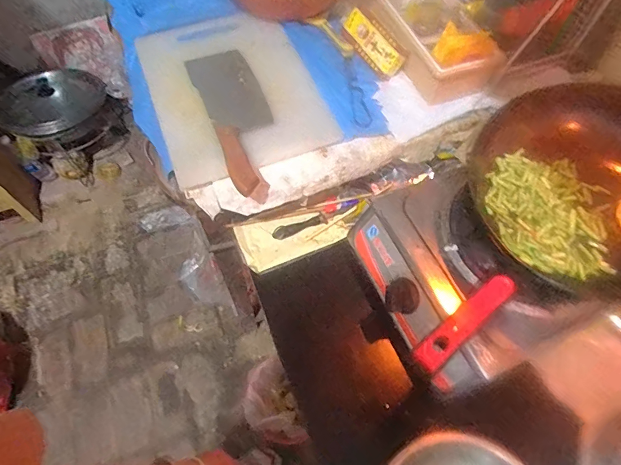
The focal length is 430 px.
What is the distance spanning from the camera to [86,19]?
4.416 feet

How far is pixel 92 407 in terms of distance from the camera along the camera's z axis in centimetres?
124.3

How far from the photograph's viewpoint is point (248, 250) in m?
0.725

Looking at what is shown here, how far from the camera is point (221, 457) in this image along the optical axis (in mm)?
584

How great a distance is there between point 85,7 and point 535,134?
1.300 metres

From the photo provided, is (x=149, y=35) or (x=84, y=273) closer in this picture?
(x=149, y=35)

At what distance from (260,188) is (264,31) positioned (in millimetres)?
323

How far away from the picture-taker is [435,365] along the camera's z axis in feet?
1.329

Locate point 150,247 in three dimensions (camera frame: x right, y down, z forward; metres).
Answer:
(-0.560, 0.052, 1.501)

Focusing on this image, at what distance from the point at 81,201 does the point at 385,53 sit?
126.4 centimetres

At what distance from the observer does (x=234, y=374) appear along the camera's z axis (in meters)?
1.298

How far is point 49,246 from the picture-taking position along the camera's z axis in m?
1.436

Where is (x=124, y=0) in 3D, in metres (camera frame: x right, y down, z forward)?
(-0.339, -0.424, 0.780)

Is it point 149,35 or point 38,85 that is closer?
point 149,35

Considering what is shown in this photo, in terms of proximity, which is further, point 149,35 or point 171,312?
point 171,312

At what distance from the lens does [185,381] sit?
1.279 m

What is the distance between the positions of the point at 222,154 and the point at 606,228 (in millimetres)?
551

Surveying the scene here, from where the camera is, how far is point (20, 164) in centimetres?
140.6

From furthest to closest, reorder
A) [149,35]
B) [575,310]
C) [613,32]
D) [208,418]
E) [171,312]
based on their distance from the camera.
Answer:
[171,312]
[208,418]
[149,35]
[613,32]
[575,310]

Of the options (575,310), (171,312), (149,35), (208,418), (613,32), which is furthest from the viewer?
(171,312)

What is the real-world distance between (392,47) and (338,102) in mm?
122

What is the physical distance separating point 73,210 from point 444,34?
1362 mm

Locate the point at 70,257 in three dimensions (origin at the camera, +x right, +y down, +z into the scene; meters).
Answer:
(-0.816, 0.085, 1.456)
